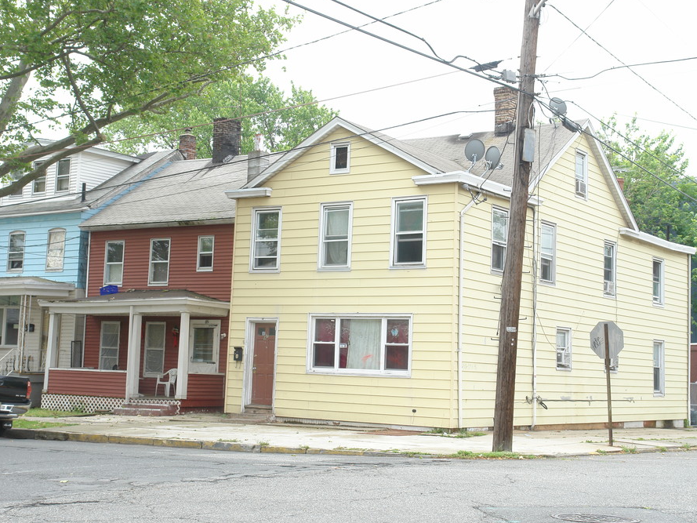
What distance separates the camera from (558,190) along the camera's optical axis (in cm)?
2376

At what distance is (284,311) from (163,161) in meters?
14.1

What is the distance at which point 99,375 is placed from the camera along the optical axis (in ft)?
85.6

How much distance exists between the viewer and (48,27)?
66.9 feet

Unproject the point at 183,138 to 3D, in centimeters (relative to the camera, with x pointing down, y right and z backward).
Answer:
(-532, -714, -3699)

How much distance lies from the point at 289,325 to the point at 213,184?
9264 millimetres

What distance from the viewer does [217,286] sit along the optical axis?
88.9ft

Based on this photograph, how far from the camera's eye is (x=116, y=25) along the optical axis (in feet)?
68.1

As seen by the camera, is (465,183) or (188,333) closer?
(465,183)

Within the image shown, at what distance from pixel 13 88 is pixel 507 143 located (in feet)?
45.0

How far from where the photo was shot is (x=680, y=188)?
3947cm

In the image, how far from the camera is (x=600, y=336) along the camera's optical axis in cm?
1785

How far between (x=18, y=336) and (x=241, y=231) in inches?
422

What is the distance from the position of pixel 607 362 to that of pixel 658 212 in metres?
24.7

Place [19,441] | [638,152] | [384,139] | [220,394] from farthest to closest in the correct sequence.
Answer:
[638,152] > [220,394] > [384,139] > [19,441]

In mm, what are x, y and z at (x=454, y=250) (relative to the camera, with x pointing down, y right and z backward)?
(-259, 2498, -20082)

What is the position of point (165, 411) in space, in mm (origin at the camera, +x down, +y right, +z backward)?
(4228, -5157, -24286)

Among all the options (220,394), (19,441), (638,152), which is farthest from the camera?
(638,152)

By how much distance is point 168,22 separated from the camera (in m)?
21.6

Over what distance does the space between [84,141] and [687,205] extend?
1109 inches

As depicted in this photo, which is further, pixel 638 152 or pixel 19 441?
pixel 638 152

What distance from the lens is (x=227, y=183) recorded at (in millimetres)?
29483
